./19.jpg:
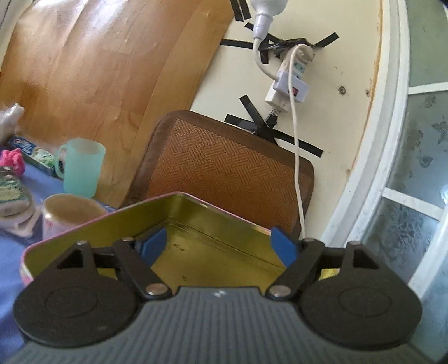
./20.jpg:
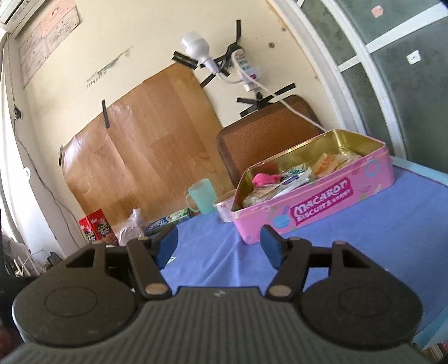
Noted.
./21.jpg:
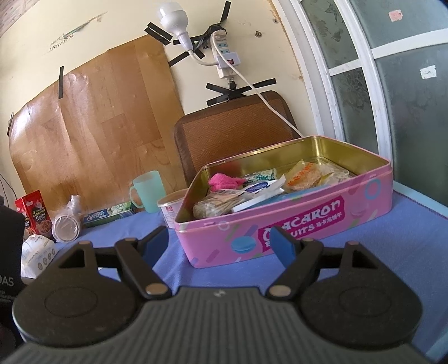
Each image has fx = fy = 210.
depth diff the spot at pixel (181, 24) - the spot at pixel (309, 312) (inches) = 16.8
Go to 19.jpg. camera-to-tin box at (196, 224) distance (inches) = 13.6
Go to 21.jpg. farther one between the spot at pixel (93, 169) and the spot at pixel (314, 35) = spot at pixel (93, 169)
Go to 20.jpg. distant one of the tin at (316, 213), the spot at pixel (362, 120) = spot at pixel (362, 120)
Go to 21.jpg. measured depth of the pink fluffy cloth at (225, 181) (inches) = 16.7
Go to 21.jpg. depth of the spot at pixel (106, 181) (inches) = 25.9
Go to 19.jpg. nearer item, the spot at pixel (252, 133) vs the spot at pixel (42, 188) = spot at pixel (42, 188)
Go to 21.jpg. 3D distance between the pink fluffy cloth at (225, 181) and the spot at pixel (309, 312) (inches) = 15.1
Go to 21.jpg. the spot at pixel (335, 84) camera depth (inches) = 21.5
